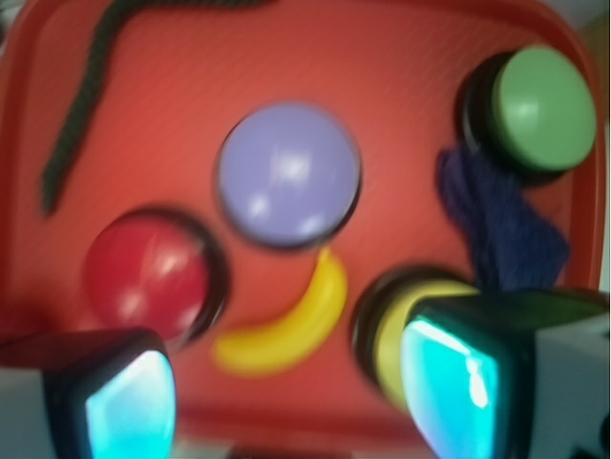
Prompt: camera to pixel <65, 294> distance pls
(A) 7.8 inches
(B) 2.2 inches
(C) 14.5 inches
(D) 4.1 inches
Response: (A) 7.8 inches

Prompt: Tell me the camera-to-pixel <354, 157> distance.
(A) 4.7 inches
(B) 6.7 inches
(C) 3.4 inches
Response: (B) 6.7 inches

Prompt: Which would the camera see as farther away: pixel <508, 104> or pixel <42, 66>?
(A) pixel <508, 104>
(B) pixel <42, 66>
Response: (B) pixel <42, 66>

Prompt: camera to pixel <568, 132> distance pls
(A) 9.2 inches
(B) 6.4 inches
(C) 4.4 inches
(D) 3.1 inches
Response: (B) 6.4 inches

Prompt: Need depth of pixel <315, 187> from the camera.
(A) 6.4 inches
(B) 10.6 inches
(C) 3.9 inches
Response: (A) 6.4 inches

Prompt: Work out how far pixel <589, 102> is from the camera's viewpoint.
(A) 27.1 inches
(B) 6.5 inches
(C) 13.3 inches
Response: (B) 6.5 inches

